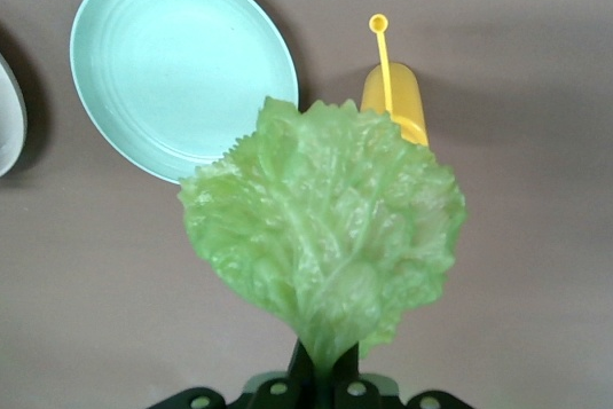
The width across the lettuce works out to 8 cm.
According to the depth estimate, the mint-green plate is 39 cm from the camera.
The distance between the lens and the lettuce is 14 cm.
